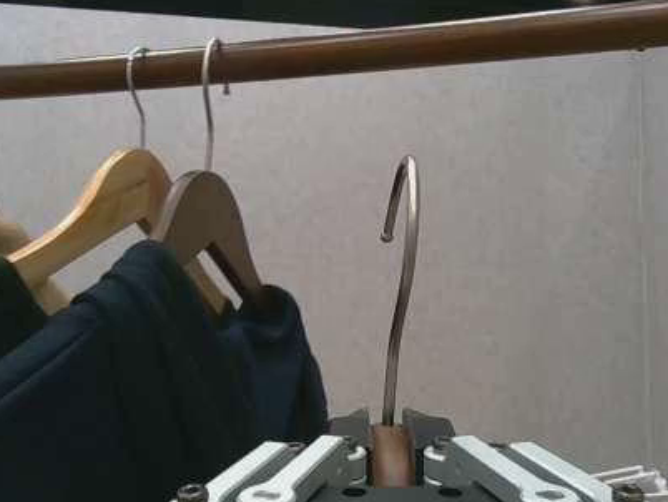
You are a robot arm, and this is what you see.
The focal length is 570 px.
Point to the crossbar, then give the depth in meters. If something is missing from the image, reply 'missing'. (x=529, y=37), 0.31 m
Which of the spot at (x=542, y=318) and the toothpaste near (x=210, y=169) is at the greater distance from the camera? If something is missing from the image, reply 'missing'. missing
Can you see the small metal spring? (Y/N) N
